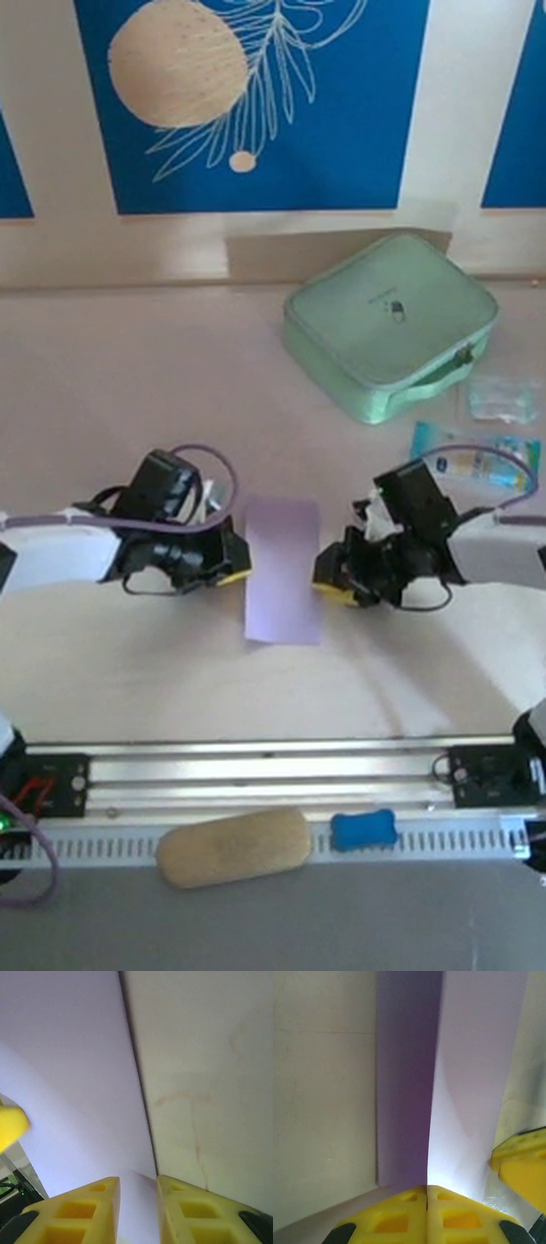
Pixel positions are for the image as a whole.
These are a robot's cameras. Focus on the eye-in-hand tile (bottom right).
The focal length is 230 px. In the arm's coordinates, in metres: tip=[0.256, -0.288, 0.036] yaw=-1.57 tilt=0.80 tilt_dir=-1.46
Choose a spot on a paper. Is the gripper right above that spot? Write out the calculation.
Paper: pixel (470, 1076)
Spot straight below the gripper: (396, 1176)
Gap right in the image ≈ 0.035 m
Gap up in the image ≈ 0.043 m
Image right, in the arm's axes = (cos(yaw), sin(yaw)) = (cos(-1.57), sin(-1.57)) = (0.001, -1.000)
Image up, in the arm's axes = (-sin(yaw), cos(yaw)) = (1.000, 0.001)
Move = gap right * image right + gap up * image up = 0.035 * (0.001, -1.000) + 0.043 * (1.000, 0.001) = (0.043, -0.035) m
Target = tip + move = (0.256, -0.288) + (0.043, -0.035) = (0.299, -0.323) m
Length of the move = sqrt(0.043^2 + (-0.035)^2) = 0.055 m
Lined up (within 0.02 m)? 0.055 >= 0.02, so no
